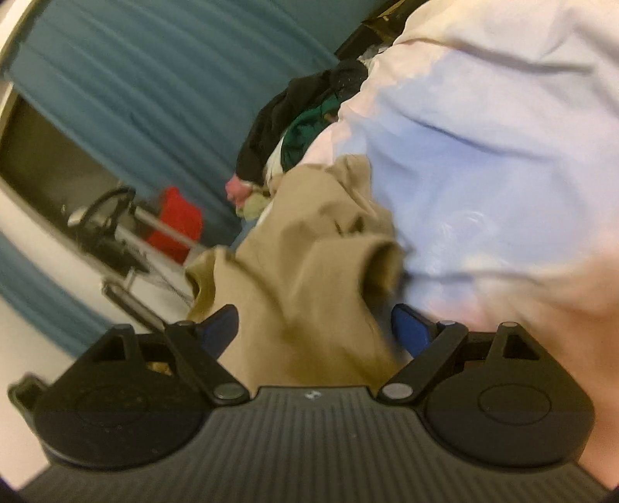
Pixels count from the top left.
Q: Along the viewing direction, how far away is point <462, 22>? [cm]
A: 18.1 cm
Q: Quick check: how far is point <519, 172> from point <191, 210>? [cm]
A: 106.5 cm
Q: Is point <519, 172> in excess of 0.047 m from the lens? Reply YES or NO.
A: YES
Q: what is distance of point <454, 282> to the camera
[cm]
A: 12.1 cm
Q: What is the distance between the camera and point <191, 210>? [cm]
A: 101.2 cm
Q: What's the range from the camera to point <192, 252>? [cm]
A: 107.2 cm
